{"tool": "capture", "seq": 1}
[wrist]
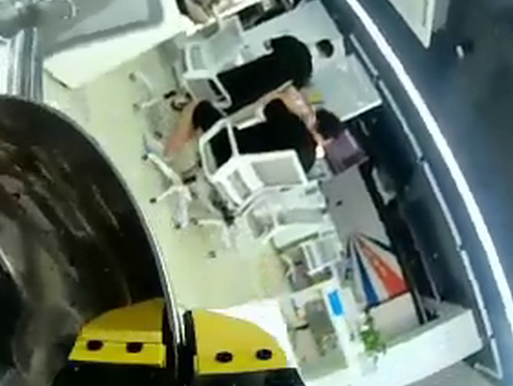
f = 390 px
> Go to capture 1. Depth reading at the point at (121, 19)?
2.3 feet.
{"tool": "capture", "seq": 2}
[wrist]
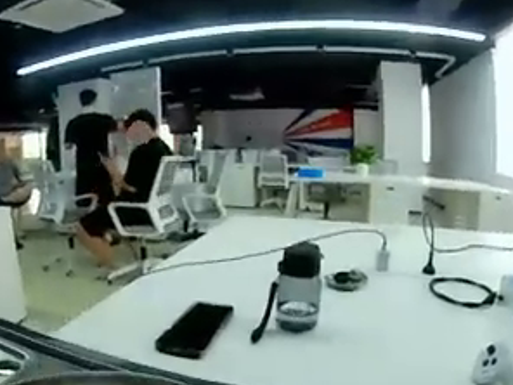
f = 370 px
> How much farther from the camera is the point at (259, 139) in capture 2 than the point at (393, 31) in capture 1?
5.9 feet.
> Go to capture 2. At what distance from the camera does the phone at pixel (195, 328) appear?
1.8 feet.
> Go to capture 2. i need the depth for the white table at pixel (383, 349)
1.6 feet.
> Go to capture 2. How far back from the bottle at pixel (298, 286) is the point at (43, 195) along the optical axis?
7.9 feet.
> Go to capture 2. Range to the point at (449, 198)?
12.5 feet.
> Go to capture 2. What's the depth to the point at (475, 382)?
1.3 feet.
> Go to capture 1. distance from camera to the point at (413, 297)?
17.5 feet.
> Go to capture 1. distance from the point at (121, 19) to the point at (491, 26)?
9.2 feet.
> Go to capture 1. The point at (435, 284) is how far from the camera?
17.4 feet.
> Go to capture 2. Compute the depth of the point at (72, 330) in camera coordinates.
1.6 feet.
